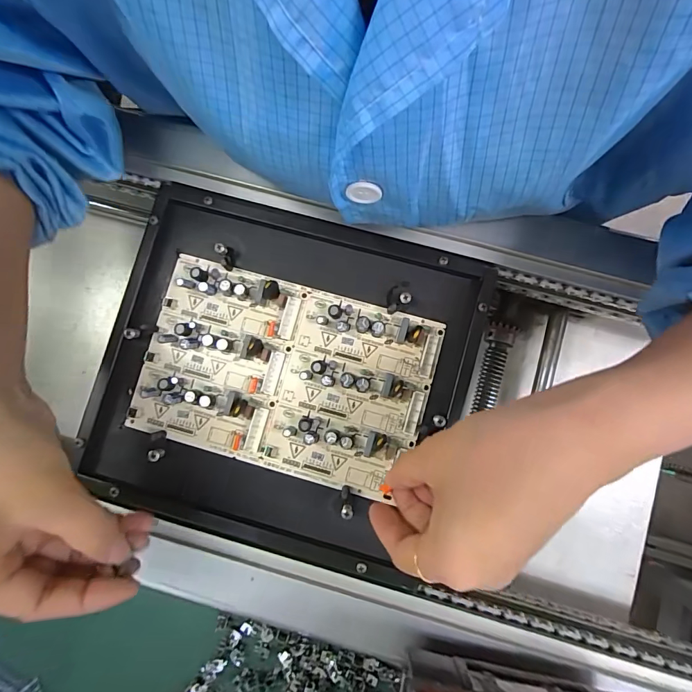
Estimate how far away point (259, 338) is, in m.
0.284
